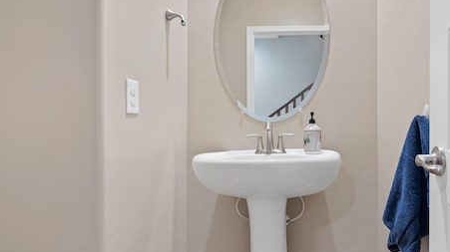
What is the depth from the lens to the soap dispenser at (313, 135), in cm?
150.0
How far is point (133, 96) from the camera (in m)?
1.151
